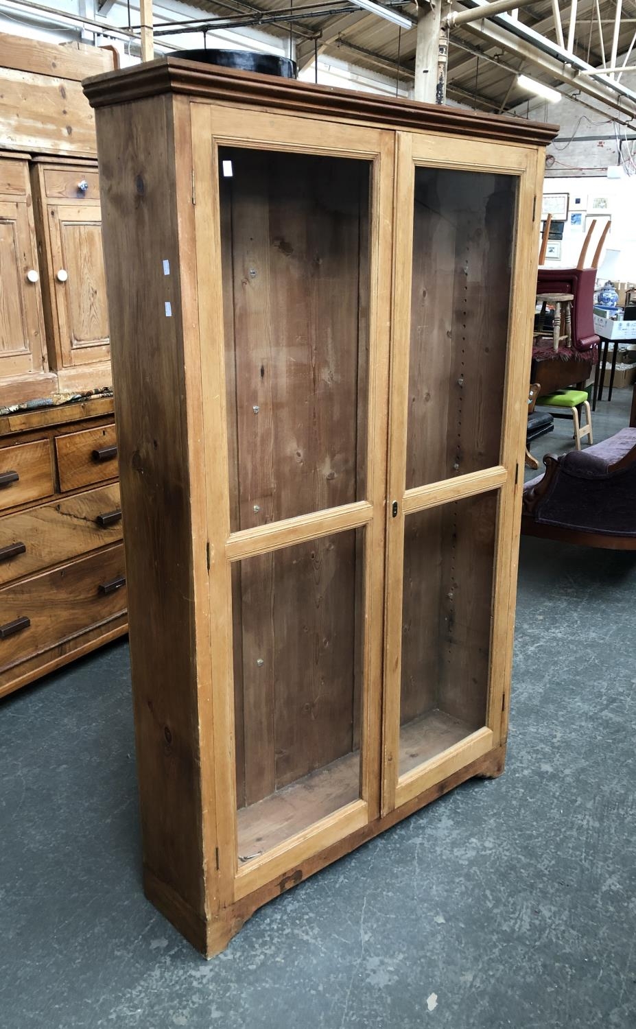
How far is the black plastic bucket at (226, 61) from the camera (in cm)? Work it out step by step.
Edges: (169, 53), (296, 75)
Real span: about 25.0 cm
Span in the image = sqrt((296 - 169)^2 + (75 - 53)^2) = 129 px
Focal length: about 810 px
Depth = focal length * real span / span in the image = 810 * 25.0 / 129 = 157.0 cm
